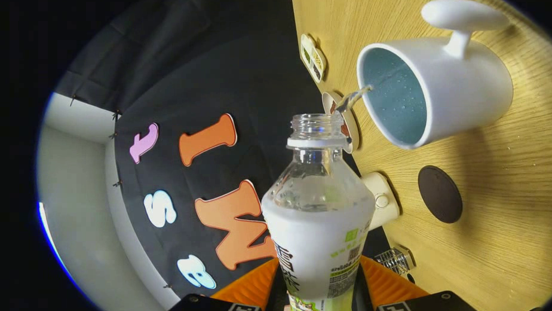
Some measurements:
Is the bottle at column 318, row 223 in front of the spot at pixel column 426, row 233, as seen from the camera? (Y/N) Y.
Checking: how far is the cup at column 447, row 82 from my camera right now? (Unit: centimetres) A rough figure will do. 6 centimetres.
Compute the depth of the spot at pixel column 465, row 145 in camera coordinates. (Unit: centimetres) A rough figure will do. 13 centimetres.
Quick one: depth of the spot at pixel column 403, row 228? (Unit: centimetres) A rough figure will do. 36 centimetres.
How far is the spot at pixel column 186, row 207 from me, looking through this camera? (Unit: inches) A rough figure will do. 28 inches.
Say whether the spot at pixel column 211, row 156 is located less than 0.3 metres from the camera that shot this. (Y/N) N.
